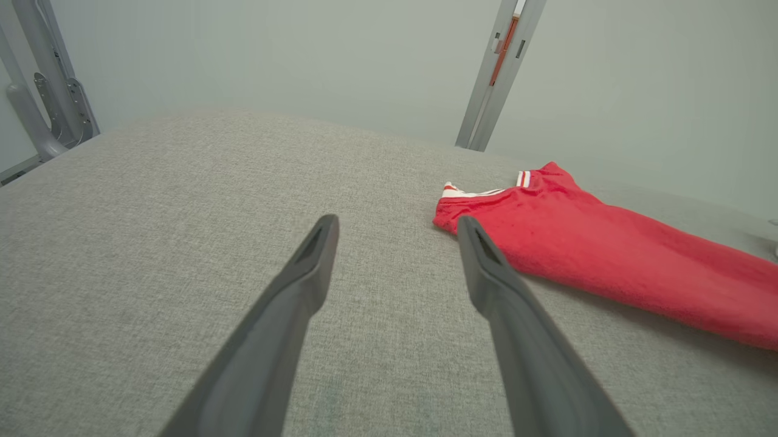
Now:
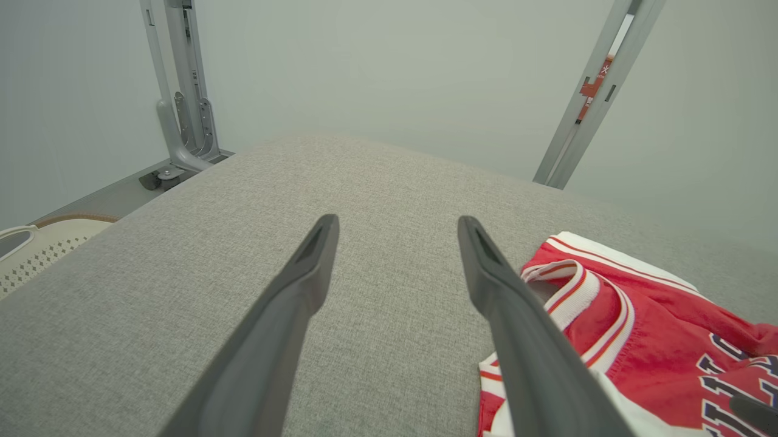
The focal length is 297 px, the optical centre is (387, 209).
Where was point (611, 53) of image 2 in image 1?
[517, 12]
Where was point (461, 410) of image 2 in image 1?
[338, 426]
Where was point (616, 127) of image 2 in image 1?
[528, 85]
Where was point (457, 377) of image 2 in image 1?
[336, 384]
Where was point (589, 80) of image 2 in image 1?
[499, 36]
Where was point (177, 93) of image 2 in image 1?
[37, 75]
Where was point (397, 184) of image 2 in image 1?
[287, 159]
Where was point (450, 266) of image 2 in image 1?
[339, 248]
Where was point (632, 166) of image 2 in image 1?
[545, 124]
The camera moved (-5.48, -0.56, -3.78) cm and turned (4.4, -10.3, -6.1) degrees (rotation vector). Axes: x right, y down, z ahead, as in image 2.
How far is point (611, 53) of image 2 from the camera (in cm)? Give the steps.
Match in image 1: (517, 12)
Lens distortion: too large to triangulate
Depth by eye ≈ 57.5 cm
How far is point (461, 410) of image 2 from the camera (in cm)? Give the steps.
Match in image 1: (338, 426)
Lens distortion: small
With the camera's turn undone = (338, 426) rotated by (-4.4, 10.3, 6.1) degrees = (366, 454)
Shift in x = 366 − 461 = -95 px
Pixels from centre = 366 − 387 = -21 px
Depth = (focal length × move right − pixels from centre × move ahead) ÷ shift = (297 × (-5.48) − (-21) × (-3.78)) ÷ (-95) = (-1627.56 − 79.38) ÷ (-95) = -1706.94 ÷ (-95) = 18.0 cm
